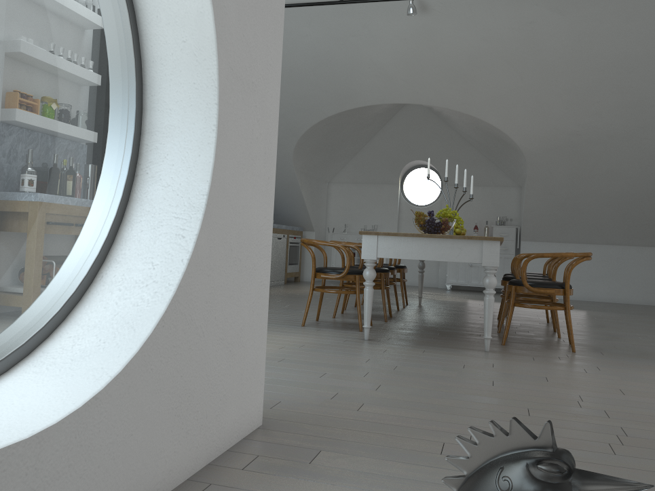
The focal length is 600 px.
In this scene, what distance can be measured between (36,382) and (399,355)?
2.81 m

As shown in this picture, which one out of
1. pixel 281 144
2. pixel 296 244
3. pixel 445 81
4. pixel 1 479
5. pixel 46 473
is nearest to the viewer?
pixel 1 479

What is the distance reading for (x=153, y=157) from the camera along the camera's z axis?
72.5 inches

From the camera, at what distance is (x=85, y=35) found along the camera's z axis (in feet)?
108

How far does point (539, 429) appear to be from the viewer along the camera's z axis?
7.88 feet

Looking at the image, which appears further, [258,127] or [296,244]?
[296,244]

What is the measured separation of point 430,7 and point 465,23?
457mm

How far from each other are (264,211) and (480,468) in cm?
127

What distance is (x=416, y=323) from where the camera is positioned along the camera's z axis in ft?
18.3

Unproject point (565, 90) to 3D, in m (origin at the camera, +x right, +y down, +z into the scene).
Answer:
(2.96, -1.93, 7.41)

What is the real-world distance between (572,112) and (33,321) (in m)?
14.6

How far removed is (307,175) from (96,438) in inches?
360

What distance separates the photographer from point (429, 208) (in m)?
11.2

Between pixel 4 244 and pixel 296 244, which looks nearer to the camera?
pixel 296 244

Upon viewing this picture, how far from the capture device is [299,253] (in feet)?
34.8

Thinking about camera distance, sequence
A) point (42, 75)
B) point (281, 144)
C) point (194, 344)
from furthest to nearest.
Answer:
point (42, 75) → point (281, 144) → point (194, 344)

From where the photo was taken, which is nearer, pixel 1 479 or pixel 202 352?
pixel 1 479

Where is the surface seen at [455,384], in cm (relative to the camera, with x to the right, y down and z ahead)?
(66, 72, 312)

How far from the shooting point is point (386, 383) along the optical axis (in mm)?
3072

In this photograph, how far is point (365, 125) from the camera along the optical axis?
32.0 feet

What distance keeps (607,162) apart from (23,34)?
32903 mm

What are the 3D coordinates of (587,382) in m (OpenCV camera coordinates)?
(1.44, 0.76, 3.36)

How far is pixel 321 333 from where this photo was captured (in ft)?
15.3
